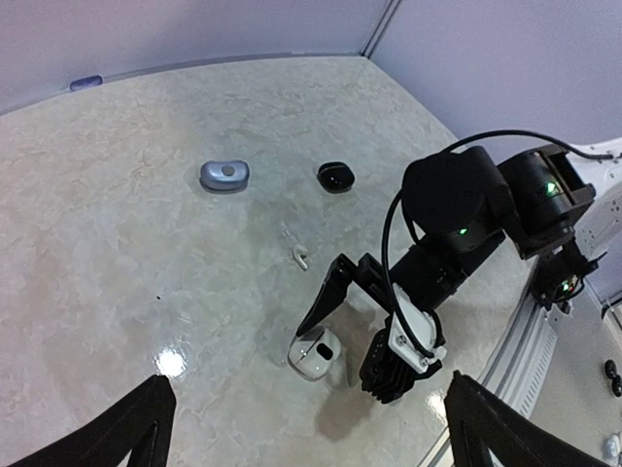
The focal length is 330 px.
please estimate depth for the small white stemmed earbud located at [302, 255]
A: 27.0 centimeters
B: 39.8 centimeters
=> B
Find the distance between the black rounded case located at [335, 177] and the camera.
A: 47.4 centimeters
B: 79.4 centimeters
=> A
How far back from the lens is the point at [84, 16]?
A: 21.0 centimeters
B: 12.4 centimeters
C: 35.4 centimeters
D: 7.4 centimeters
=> C
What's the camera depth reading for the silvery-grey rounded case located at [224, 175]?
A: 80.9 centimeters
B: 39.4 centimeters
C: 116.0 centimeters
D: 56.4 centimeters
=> B
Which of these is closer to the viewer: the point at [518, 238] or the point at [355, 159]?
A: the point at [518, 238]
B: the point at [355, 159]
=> A
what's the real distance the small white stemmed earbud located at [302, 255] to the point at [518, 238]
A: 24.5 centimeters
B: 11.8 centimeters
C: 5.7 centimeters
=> A
